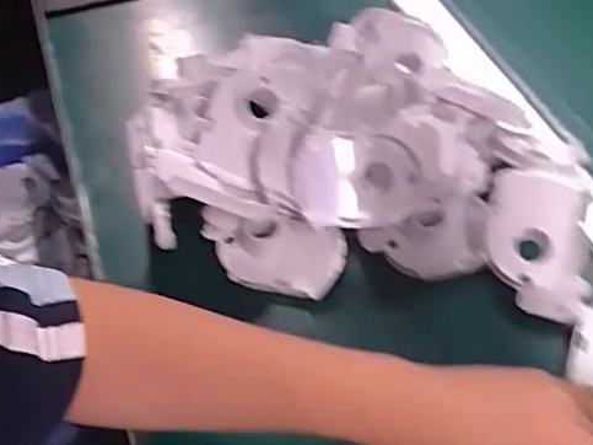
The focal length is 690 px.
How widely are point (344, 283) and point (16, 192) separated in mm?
535

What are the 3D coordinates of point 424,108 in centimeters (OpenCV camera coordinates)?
(9.6, -8.6, 52.3)

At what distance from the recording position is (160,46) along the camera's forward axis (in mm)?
639

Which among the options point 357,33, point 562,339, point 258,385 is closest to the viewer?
point 258,385

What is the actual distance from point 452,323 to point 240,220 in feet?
0.527

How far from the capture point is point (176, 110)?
51.0 cm

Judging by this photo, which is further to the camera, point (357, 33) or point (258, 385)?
point (357, 33)

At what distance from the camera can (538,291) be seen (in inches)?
18.26

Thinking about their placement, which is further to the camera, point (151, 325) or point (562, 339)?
point (562, 339)

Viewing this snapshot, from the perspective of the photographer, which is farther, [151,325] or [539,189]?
[539,189]

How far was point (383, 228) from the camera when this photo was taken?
0.486 metres

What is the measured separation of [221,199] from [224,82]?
10.9 cm

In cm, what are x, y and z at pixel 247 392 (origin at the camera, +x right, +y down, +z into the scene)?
(-2.5, 8.7, 35.2)

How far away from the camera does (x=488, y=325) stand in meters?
0.468

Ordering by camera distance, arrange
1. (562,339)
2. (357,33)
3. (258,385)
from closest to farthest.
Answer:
(258,385), (562,339), (357,33)

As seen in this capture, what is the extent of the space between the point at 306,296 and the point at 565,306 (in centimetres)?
17.0

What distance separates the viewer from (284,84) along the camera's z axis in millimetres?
506

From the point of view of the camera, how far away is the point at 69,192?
0.829 meters

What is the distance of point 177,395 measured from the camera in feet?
1.167

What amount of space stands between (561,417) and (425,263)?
0.205 meters

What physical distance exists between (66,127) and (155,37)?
0.471 ft

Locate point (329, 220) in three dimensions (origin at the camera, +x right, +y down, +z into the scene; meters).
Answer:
(0.022, -0.001, 0.470)

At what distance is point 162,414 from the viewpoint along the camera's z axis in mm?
361
